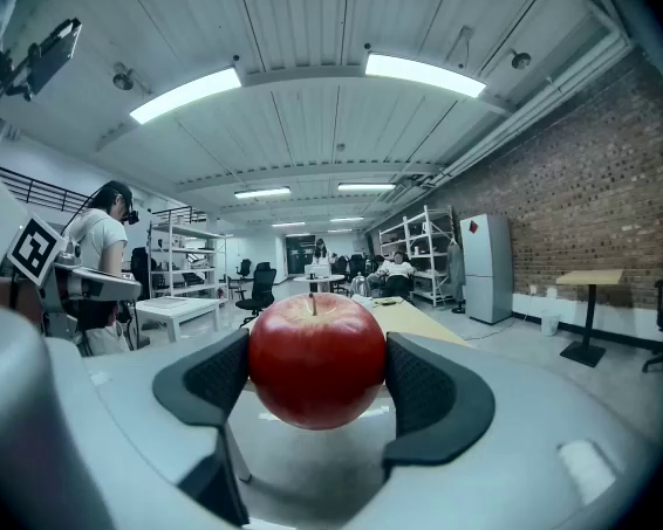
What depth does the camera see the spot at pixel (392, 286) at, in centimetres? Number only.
325
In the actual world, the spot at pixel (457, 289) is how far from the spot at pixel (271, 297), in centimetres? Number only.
313
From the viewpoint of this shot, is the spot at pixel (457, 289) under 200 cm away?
no
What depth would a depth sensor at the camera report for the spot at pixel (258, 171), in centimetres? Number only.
286
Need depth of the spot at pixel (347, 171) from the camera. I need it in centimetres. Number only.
297
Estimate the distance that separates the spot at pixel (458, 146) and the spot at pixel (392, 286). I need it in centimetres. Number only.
282
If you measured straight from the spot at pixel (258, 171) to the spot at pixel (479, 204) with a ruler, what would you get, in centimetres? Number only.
404
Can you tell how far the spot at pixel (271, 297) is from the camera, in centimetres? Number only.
290
